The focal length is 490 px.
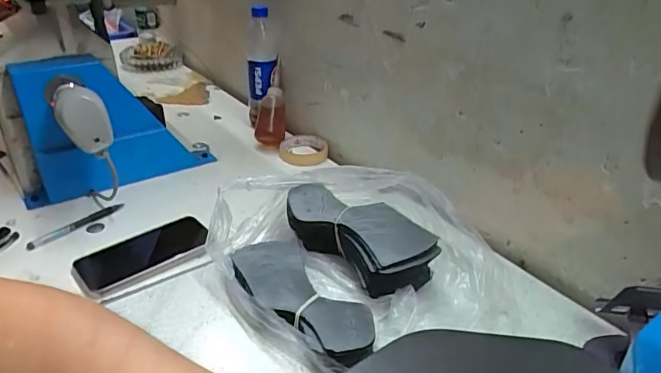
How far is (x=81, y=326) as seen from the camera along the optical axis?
26.4cm

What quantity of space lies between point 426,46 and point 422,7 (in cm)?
7.9

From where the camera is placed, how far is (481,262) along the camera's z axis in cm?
57.9

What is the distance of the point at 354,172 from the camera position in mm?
637

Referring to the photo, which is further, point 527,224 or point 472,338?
point 527,224

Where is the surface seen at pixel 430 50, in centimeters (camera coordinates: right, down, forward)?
(14.7, -20.0, 72.2)

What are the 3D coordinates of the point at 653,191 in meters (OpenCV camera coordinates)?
(0.314, 0.005, 0.476)

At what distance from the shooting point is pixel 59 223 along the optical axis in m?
0.691

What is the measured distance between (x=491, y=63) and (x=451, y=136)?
0.360 ft

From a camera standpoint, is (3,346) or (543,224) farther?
(543,224)

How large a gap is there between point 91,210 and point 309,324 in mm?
415

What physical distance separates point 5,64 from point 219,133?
1.327 feet

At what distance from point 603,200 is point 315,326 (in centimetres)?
33.4

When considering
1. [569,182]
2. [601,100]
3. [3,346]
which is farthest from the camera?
[569,182]

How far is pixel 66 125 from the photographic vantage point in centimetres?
62.3

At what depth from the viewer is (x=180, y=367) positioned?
0.230 m

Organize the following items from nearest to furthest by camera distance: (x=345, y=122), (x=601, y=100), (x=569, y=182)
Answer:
(x=601, y=100)
(x=569, y=182)
(x=345, y=122)

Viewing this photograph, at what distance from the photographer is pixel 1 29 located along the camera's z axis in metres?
0.771

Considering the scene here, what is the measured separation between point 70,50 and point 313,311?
0.552m

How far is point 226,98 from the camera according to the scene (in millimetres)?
1172

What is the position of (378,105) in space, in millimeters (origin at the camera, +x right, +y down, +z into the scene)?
(79, -134, 810)

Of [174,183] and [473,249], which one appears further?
[174,183]

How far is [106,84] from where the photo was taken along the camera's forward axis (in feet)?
2.361
